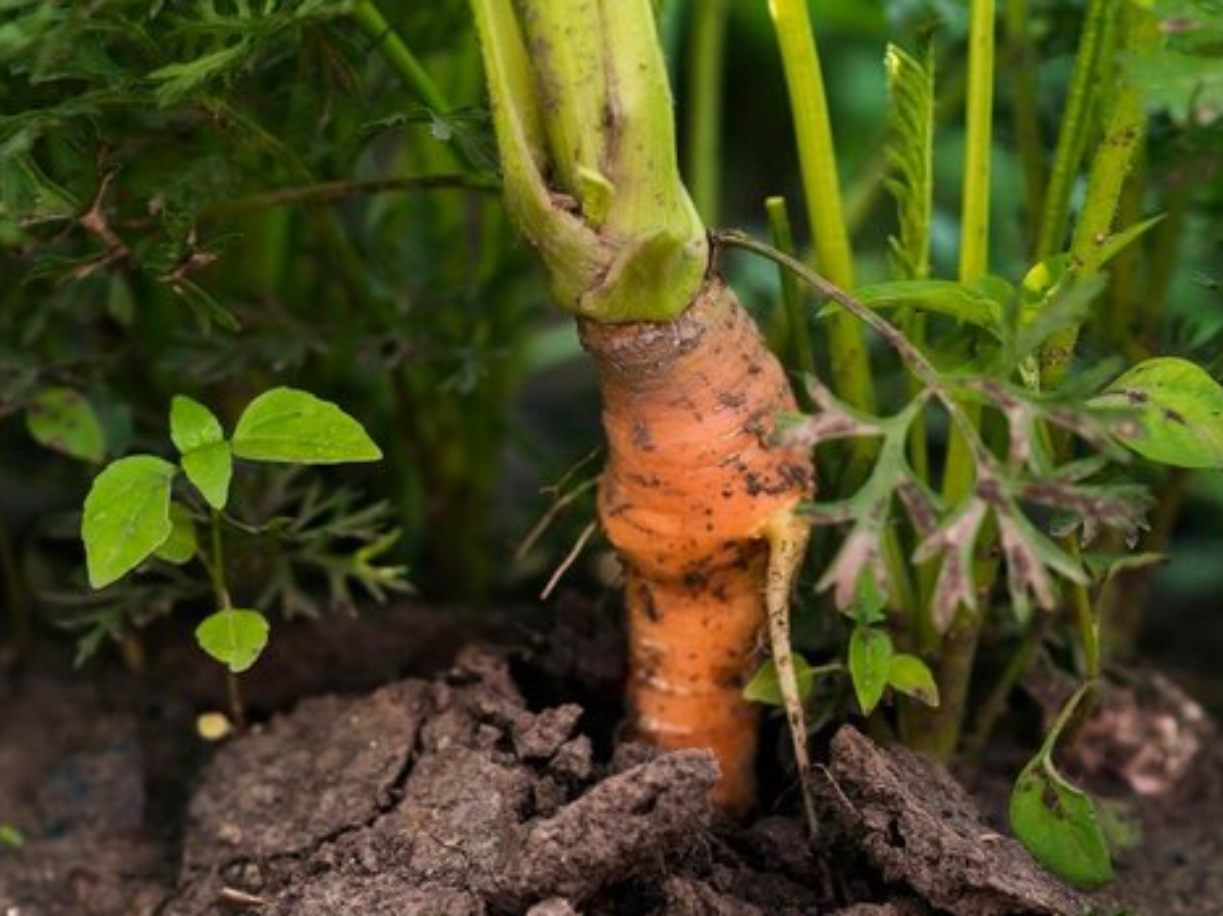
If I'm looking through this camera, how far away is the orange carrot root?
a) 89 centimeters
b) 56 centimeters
b) 56 centimeters

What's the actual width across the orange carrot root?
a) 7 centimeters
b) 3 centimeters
b) 3 centimeters

